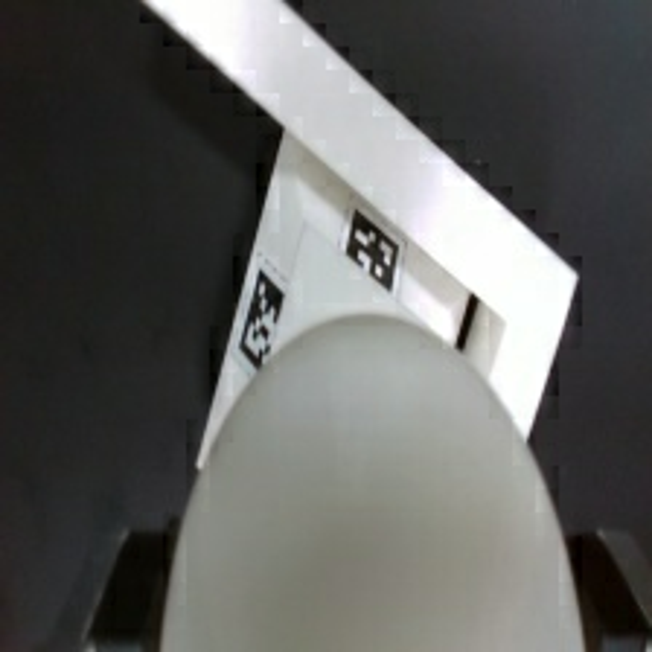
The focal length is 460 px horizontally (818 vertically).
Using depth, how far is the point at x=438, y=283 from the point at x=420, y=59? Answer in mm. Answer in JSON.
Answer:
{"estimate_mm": 52}
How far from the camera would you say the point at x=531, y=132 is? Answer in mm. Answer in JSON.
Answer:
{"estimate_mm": 193}
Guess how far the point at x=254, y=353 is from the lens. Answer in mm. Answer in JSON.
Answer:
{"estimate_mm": 185}
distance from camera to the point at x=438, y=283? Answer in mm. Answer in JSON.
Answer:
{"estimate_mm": 188}
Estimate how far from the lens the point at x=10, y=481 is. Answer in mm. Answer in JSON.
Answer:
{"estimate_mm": 206}
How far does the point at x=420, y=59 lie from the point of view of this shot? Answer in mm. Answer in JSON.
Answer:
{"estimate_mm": 189}
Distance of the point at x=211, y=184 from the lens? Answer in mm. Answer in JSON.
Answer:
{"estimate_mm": 193}
